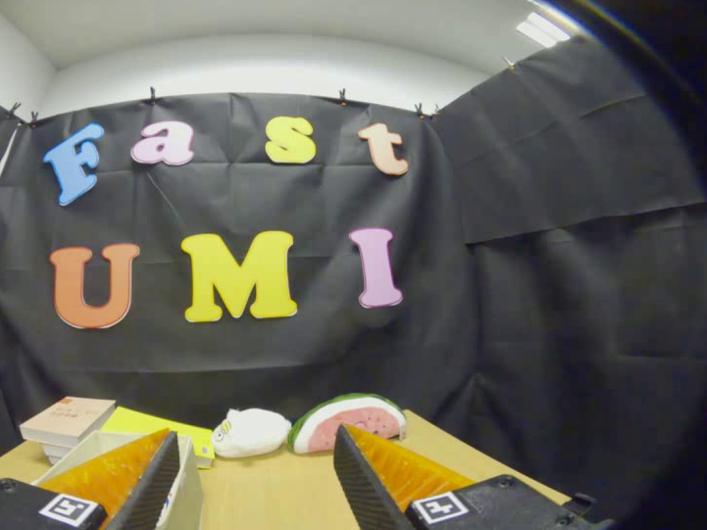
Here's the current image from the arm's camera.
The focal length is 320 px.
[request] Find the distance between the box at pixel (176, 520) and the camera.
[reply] Approximately 0.198 m.
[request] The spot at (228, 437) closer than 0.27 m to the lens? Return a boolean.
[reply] False
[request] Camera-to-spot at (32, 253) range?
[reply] 0.614 m from the camera.
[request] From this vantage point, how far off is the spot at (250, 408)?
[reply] That's 0.844 m.
